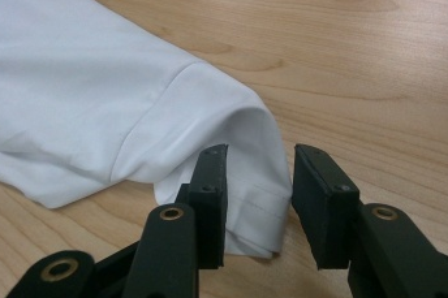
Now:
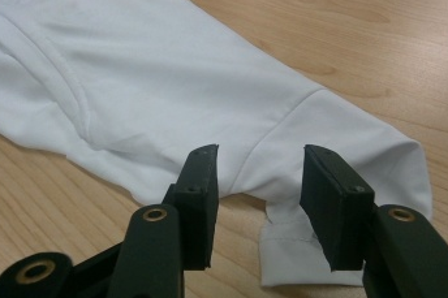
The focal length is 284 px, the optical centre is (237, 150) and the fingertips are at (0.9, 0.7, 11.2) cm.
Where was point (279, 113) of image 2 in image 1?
[155, 94]
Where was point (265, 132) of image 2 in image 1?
[141, 115]
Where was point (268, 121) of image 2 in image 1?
[146, 103]
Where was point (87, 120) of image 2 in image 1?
out of view
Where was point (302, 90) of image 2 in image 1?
[174, 66]
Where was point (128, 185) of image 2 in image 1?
[19, 184]
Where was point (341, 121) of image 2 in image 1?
[210, 92]
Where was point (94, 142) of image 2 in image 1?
out of view
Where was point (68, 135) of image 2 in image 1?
out of view
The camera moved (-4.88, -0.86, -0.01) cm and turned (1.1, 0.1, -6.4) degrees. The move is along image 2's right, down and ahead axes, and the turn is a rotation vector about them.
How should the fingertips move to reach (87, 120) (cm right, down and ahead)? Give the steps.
In image 1: out of view, so can't triangulate
Depth ≈ 13.5 cm
Right of the camera = (x - centre x) × depth / focal length = (87 - 237) × 13.5 / 284 = -7.1 cm
Down from the camera = (y - centre y) × depth / focal length = (120 - 150) × 13.5 / 284 = -1.4 cm
Offset = (right, down, depth) - fingertips = (-7.1, -1.4, 13.5) - (0.9, 0.7, 11.2) = (-8.0, -2.1, 2.3) cm
Between the fingers? no
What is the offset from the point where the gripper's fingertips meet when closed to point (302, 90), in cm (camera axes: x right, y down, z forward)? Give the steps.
In image 1: (174, 66)
Lens distortion: small
Without the rotation = (174, 66) rotated by (-1.1, -0.1, 6.4) degrees = (183, 65)
Parallax in x = 183 - 302 = -119 px
Pixels from centre = 183 - 237 = -54 px
Depth = (focal length × move right - pixels from centre × move ahead) / parallax = (284 × (-4.88) - (-54) × (-0.01)) / (-119) = (-1385.92 - 0.54) / (-119) = -1386.46 / (-119) = 11.7 cm
Right of the camera = (x - centre x) × depth / focal length = (302 - 237) × 11.7 / 284 = 2.7 cm
Down from the camera = (y - centre y) × depth / focal length = (90 - 150) × 11.7 / 284 = -2.5 cm
Offset = (right, down, depth) - fingertips = (2.7, -2.5, 11.7) - (0.9, 0.7, 11.2) = (1.8, -3.2, 0.5) cm
Between the fingers? no
